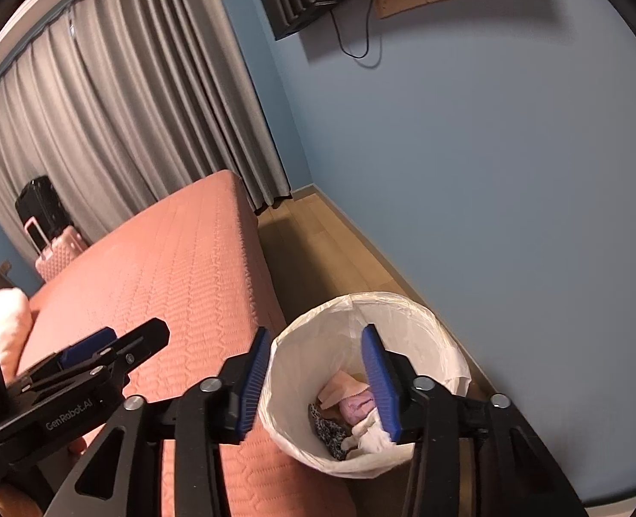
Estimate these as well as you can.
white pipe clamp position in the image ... Not found
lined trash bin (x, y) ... (452,355)
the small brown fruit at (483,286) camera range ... Not in this picture
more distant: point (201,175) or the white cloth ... Point (201,175)
